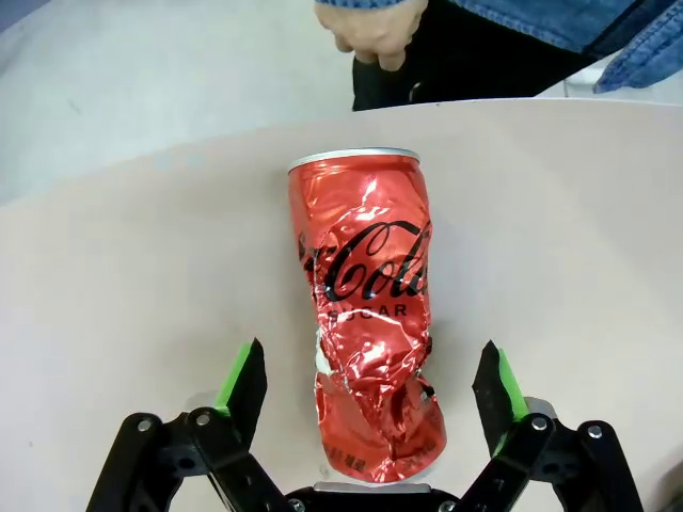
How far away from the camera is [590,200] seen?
18.2cm

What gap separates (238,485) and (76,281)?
15.1 cm

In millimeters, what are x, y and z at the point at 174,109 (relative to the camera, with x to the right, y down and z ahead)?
(-519, -474, 1063)

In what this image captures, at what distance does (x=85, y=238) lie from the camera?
16.6cm

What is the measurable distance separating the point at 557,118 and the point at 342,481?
22.6 cm

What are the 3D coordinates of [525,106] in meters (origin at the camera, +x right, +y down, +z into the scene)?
(0.097, -0.082, 0.177)

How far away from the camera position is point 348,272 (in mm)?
130

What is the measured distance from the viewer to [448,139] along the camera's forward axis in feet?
0.575

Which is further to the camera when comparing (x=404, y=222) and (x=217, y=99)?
(x=217, y=99)

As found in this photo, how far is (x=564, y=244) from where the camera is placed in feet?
0.597

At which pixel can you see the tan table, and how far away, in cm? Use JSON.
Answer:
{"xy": [129, 277], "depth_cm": 16.9}

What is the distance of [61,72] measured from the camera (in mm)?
1026

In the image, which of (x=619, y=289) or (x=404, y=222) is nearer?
(x=404, y=222)

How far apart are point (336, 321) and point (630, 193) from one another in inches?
7.54

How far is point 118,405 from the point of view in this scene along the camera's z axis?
0.172 metres

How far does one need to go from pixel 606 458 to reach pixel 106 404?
0.220 meters

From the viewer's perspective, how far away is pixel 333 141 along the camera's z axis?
0.173m

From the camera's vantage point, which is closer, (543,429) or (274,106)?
(543,429)

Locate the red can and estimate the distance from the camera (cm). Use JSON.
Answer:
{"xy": [368, 309], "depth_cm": 13.2}
